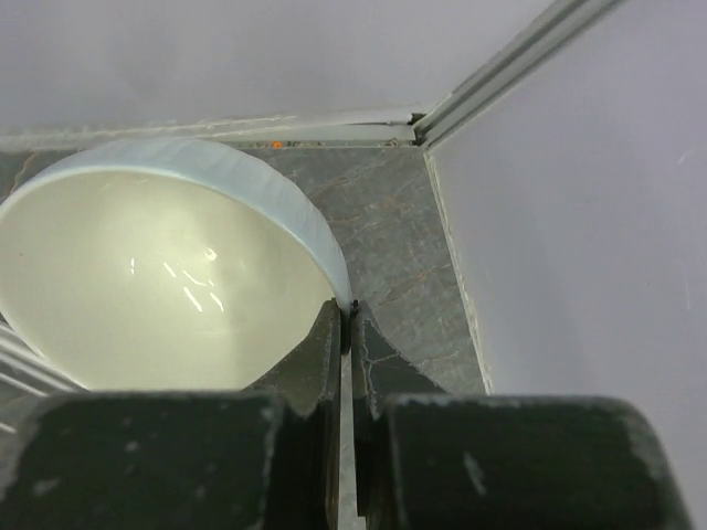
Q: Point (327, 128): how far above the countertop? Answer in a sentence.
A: Relative to the countertop, the height of point (327, 128) is 0.0cm.
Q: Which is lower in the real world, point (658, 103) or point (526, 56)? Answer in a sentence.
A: The one that's lower is point (526, 56).
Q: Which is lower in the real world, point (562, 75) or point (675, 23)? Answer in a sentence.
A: Of point (562, 75) and point (675, 23), point (562, 75) is lower.
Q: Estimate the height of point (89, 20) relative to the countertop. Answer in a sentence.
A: Measured up from the countertop, point (89, 20) is at 15.0cm.
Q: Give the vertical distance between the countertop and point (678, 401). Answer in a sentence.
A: Measured up from the countertop, point (678, 401) is at 19.2cm.
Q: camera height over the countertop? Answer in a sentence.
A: The camera is 41.7cm above the countertop.
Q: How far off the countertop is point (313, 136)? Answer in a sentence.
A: Relative to the countertop, the height of point (313, 136) is 0.0cm.
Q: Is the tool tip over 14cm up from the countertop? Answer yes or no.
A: Yes
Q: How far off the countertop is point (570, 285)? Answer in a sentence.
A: Relative to the countertop, the height of point (570, 285) is 12.5cm.
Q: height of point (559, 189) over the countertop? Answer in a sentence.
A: Measured up from the countertop, point (559, 189) is at 14.5cm.
